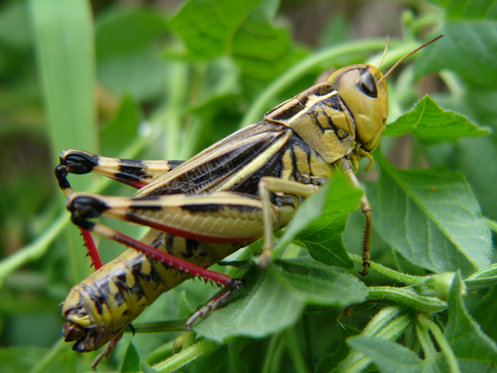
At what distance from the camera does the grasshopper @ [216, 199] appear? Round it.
2 in

